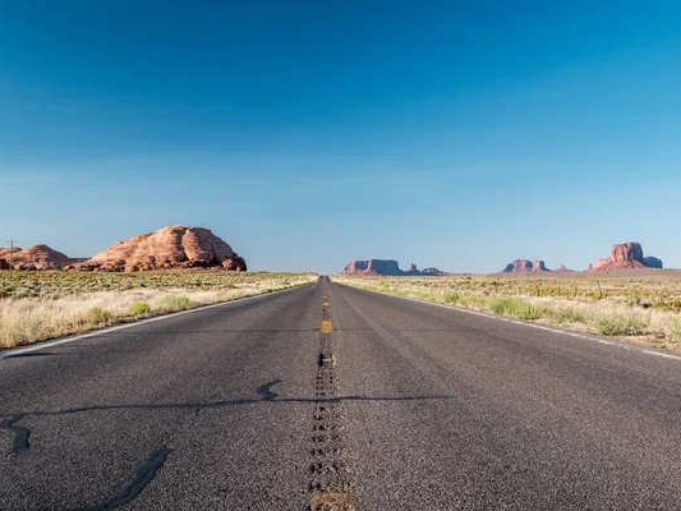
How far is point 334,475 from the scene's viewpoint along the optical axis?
2657mm

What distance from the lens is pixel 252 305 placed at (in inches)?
745

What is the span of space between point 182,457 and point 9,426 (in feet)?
5.48

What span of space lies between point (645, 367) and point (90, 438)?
6.38 meters

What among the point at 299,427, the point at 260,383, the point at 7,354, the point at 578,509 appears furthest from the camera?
the point at 7,354

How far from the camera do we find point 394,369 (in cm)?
583

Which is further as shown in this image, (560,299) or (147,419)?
(560,299)

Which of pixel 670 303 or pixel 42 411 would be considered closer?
pixel 42 411

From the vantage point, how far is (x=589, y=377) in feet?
17.7

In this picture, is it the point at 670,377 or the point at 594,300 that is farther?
the point at 594,300

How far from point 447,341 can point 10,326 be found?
28.6 feet

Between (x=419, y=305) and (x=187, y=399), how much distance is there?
1590cm

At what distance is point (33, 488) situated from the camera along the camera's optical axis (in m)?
2.41

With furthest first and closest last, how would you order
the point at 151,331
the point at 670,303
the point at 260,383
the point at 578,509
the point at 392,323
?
the point at 670,303 > the point at 392,323 > the point at 151,331 > the point at 260,383 > the point at 578,509

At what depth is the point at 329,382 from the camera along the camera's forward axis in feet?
17.0

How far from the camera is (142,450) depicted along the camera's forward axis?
2952 millimetres

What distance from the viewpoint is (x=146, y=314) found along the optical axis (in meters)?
14.0

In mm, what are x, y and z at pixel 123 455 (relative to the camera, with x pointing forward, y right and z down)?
(2861, -1408, 1298)

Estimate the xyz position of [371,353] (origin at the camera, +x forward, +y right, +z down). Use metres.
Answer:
(7.14, 0.48, 1.56)

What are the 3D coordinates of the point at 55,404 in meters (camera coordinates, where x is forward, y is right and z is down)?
(4.03, -2.61, 1.37)

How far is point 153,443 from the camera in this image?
3.08m

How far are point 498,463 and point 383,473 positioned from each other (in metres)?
0.75

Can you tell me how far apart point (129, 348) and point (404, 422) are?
17.9 feet
